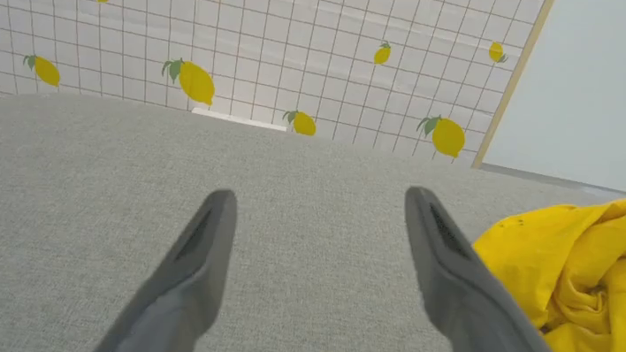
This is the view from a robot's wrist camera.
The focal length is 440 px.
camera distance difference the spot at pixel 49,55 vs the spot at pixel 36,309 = 71.8 cm
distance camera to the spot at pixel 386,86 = 95.5 cm
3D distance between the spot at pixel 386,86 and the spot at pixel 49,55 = 76.0 cm
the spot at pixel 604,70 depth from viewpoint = 108.4 cm
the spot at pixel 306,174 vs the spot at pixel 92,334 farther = the spot at pixel 306,174
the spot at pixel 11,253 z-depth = 25.1 cm
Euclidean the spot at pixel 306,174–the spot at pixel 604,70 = 104.9 cm
